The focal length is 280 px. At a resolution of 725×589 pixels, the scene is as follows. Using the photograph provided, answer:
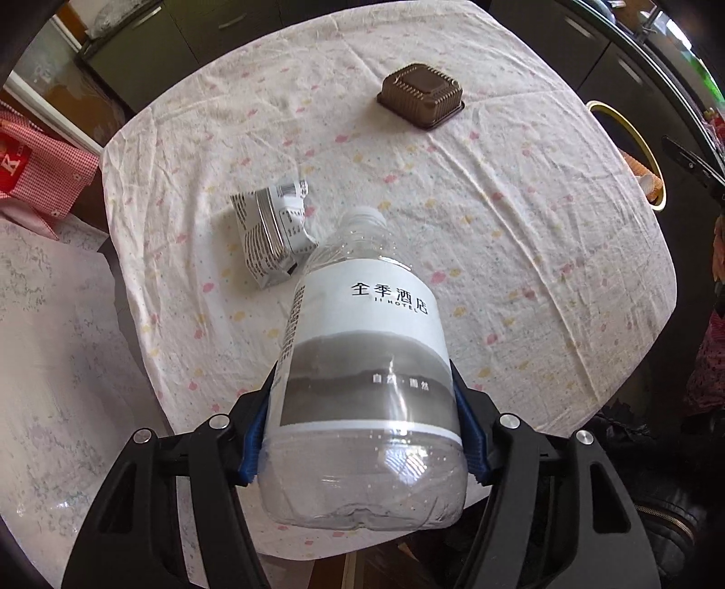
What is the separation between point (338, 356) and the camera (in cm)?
7.7

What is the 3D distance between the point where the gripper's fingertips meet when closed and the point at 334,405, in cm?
6.3

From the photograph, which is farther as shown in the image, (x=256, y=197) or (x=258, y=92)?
(x=258, y=92)

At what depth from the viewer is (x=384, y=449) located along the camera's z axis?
0.06 m

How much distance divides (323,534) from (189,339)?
198 mm

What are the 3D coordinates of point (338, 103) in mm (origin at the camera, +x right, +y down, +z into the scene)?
(-20, -187, 219)

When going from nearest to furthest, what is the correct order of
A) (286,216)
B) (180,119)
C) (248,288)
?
(286,216) < (248,288) < (180,119)

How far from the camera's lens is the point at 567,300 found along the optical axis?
18.8 cm

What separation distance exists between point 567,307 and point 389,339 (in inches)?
7.78

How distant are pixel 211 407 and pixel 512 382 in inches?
9.22

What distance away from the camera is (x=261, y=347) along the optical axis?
0.19 metres

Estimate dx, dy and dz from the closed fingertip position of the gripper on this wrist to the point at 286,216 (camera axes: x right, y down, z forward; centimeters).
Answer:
(-4.8, -8.9, 4.3)

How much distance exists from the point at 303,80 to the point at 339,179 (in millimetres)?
147

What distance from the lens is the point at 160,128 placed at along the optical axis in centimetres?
21.7

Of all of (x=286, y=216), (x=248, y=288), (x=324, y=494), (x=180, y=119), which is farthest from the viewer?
(x=180, y=119)

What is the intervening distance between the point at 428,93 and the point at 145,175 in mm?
300

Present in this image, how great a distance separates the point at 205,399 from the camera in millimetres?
188

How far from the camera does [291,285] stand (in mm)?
198

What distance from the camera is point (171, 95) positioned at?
0.21m

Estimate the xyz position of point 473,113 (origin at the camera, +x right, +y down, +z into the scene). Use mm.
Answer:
(112, -183, 213)

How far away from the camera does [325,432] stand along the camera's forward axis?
66mm

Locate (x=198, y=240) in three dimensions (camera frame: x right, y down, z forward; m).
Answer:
(-0.136, -0.049, 0.204)

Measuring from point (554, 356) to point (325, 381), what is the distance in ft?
0.66

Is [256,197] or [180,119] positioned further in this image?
[180,119]

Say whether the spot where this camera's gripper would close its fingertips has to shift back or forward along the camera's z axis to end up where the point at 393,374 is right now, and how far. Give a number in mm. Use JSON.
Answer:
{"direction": "back", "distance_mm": 57}

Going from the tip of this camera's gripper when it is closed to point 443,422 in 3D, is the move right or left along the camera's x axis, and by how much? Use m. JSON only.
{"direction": "right", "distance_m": 0.024}

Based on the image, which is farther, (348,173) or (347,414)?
(348,173)
